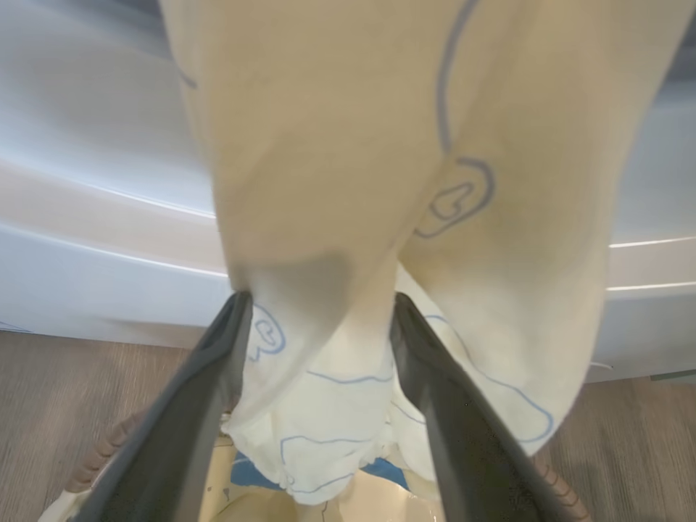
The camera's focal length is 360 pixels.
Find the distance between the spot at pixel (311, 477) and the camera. 0.158 m.
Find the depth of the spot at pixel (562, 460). 0.375 m.
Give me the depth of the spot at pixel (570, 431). 0.388 m.
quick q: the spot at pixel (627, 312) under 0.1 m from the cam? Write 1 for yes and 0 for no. 0
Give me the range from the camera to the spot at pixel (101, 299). 0.182 m.
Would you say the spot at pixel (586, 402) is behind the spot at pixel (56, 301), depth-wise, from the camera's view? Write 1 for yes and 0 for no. 1
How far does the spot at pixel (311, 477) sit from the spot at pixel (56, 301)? 0.172 m.
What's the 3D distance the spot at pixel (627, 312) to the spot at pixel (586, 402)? 0.296 m.
